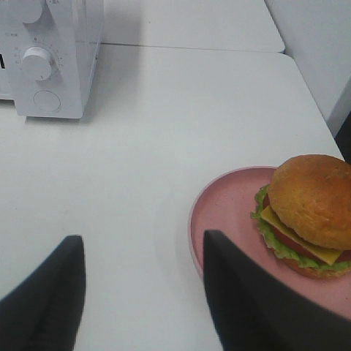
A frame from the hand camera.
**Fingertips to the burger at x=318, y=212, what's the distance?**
~273 mm

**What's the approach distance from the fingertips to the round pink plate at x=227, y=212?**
~272 mm

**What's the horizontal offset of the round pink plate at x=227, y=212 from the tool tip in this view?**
107 mm right

